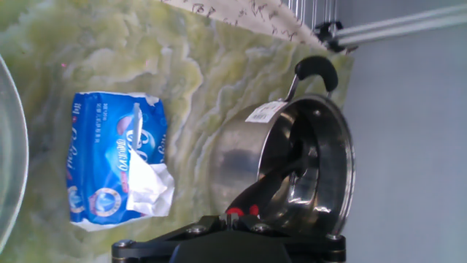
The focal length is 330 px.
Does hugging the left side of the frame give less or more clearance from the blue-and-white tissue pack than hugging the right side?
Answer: Less
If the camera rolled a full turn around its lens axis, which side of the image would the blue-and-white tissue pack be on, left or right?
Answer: Left
